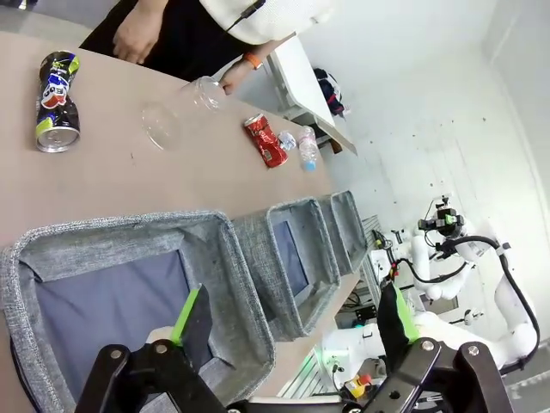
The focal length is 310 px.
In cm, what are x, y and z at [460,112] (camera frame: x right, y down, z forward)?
(215.8, -117.8, 312.5)

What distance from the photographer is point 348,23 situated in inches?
80.90

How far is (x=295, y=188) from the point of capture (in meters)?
0.843

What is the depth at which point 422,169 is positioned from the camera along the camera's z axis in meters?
3.380

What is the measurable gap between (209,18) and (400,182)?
333.1cm

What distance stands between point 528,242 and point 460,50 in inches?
94.36

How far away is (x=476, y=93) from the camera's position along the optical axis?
9.839 ft

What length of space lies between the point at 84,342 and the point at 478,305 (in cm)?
394.1

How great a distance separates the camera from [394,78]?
3.387m

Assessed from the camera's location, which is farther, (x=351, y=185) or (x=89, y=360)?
(x=351, y=185)

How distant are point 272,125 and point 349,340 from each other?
2.338ft

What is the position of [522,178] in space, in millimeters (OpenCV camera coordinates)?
(2844, -390, 2828)

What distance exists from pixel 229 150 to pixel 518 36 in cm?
295.8

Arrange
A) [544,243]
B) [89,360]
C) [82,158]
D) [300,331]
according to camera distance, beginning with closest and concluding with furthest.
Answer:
[89,360] → [82,158] → [300,331] → [544,243]

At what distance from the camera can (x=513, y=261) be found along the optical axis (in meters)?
0.820

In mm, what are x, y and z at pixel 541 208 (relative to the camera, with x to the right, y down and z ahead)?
(3102, -40, 2719)

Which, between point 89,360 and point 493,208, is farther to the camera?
point 493,208

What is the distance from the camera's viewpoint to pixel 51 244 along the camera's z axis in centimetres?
21.9

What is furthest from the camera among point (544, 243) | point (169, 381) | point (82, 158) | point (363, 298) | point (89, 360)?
point (544, 243)

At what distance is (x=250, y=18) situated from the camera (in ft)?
1.981

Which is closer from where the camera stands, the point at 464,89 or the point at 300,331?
the point at 300,331

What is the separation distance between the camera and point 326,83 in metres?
2.291

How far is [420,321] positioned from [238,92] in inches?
86.44
